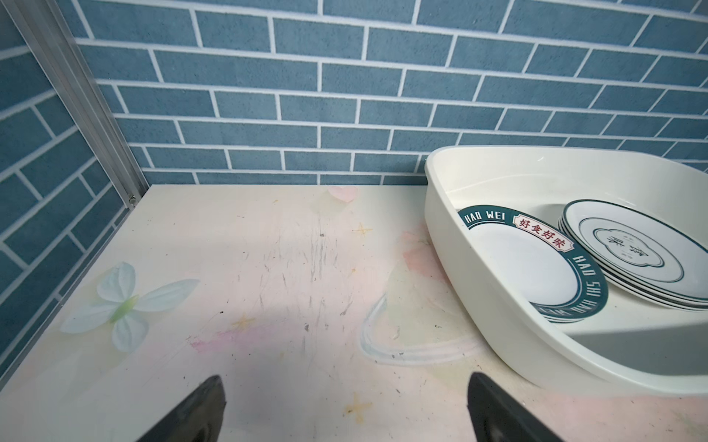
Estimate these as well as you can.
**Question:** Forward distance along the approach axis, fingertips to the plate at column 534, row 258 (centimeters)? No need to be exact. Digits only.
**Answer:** 21

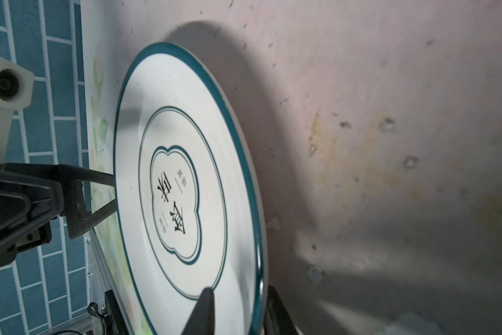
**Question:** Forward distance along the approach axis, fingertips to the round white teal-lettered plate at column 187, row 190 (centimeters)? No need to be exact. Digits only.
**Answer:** 5

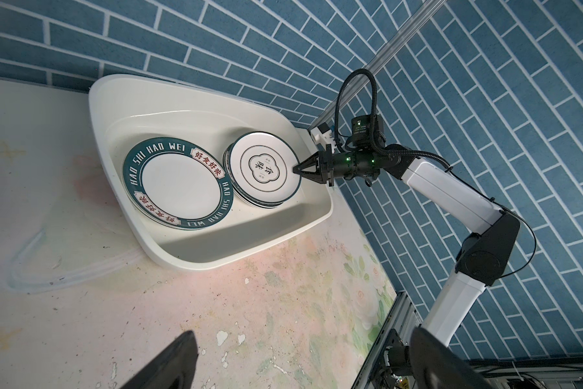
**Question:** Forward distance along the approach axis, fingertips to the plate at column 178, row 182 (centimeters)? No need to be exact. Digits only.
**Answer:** 31

